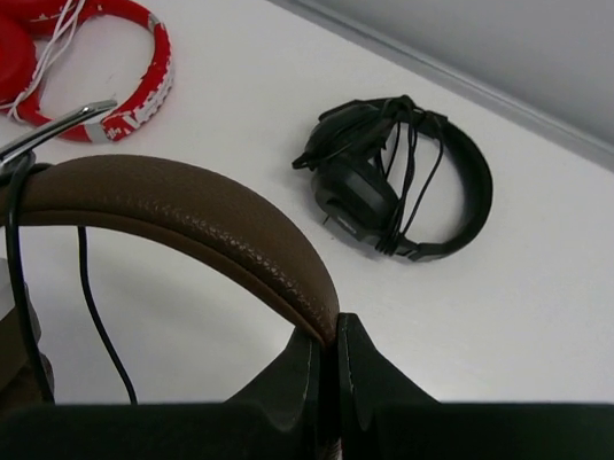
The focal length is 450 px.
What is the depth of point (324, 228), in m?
0.458
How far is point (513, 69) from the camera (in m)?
0.540
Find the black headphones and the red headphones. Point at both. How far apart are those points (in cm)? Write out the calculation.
Black headphones: pixel (351, 188), depth ≈ 39.4 cm
Red headphones: pixel (23, 5), depth ≈ 41.4 cm
Difference across the image ≈ 35.0 cm
Depth difference = 41.4 - 39.4 = 2.0 cm
Total distance = sqrt(difference across the image^2 + depth difference^2) = sqrt(35.0^2 + 2.0^2) = 35.1 cm
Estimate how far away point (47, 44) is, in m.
0.442
